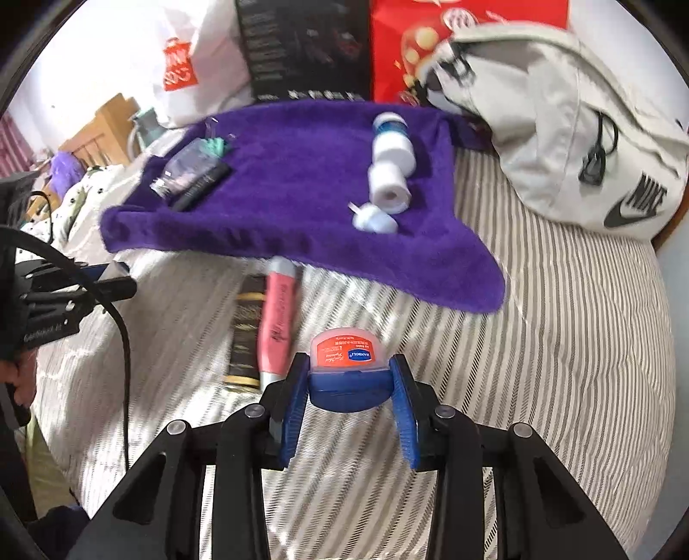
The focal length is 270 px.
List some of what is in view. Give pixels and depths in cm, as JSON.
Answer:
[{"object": "balm jar", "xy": [347, 360], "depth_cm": 10.9}]

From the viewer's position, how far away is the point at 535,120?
140mm

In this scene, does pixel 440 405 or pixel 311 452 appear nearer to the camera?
pixel 440 405

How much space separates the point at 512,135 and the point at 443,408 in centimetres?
23.5

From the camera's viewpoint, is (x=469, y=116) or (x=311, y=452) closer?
(x=311, y=452)

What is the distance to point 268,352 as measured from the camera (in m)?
0.145

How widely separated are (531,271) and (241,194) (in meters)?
0.264

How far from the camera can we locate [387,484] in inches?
4.55

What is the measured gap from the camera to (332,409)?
109 mm

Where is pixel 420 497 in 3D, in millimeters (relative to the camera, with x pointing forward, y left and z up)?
(110, -38, -113)

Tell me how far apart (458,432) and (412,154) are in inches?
8.09

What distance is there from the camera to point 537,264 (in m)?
0.177

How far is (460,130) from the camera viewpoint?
0.231m

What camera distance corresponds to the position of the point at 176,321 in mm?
171

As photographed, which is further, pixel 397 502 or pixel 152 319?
pixel 152 319

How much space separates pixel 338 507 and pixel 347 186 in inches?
9.32

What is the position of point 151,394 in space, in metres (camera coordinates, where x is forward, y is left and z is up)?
(0.142, 0.145, -0.074)

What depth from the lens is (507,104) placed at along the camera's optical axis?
6.01 inches
